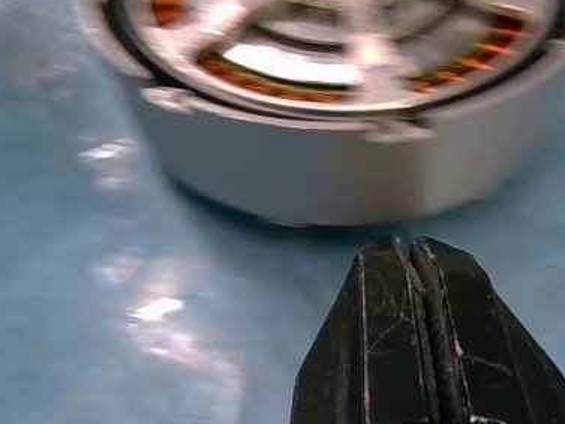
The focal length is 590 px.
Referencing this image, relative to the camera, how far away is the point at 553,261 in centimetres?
10.6

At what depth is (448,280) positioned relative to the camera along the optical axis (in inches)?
3.01

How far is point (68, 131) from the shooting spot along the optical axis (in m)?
0.136

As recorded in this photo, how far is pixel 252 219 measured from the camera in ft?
0.395

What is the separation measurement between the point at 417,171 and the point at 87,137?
76 millimetres

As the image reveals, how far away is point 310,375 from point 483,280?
0.087 ft

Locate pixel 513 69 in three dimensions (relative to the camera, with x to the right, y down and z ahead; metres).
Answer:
(0.040, -0.025, 0.099)

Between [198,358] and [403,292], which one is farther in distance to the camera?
[198,358]

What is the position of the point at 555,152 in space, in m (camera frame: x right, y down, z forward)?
(0.058, -0.013, 0.120)

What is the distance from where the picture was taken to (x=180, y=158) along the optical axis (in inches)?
4.25

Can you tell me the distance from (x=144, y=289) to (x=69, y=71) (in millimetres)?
67

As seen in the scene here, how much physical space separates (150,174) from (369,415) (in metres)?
0.083

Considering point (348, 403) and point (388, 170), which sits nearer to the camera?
point (348, 403)

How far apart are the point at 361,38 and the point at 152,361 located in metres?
0.068

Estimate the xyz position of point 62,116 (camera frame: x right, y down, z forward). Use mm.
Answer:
(-50, -22, 140)

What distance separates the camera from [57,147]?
5.27 inches

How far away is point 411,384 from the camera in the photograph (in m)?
0.063

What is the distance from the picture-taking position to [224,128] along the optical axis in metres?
0.099

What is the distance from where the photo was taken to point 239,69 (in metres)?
0.108

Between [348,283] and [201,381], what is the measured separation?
0.100 ft

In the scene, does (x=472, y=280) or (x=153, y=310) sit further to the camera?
(x=153, y=310)
